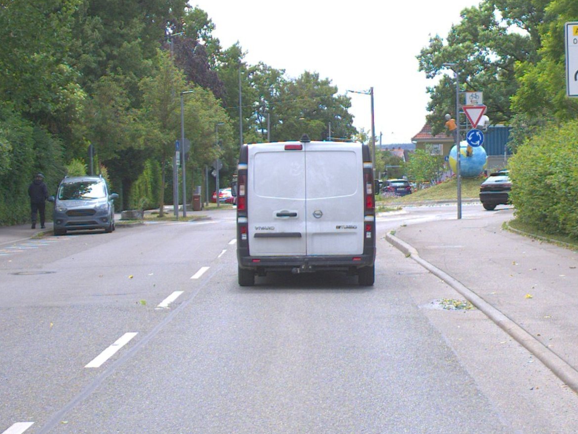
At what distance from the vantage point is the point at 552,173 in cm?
3691

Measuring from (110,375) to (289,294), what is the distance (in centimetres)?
794

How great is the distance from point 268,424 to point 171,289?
1153cm

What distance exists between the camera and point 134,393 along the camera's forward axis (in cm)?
1150

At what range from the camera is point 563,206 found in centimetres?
3537

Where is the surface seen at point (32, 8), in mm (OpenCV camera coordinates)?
(-9080, -7341, 60508)

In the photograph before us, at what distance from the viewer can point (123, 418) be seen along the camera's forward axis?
10386 millimetres

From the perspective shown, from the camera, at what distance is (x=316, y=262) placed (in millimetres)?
21571

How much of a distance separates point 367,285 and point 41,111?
3596 centimetres

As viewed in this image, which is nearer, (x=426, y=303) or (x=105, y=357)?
(x=105, y=357)

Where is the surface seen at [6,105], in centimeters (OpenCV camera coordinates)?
(-905, -354, 5466)

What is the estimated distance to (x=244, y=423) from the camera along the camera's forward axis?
33.5ft

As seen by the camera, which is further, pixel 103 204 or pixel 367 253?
pixel 103 204

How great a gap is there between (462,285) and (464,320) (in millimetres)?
4830

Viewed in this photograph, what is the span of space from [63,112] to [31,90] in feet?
18.2

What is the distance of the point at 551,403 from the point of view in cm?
1111

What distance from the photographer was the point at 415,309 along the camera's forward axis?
18360 millimetres

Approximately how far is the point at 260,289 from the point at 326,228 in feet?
3.82

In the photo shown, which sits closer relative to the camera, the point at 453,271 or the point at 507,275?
the point at 507,275

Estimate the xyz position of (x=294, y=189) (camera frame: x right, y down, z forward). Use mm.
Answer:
(71, -354, 21700)

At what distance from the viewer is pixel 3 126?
49.3 meters

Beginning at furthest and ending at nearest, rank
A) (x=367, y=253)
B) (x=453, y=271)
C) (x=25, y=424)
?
1. (x=453, y=271)
2. (x=367, y=253)
3. (x=25, y=424)

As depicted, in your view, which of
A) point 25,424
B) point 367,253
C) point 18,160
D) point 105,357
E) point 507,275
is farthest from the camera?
point 18,160
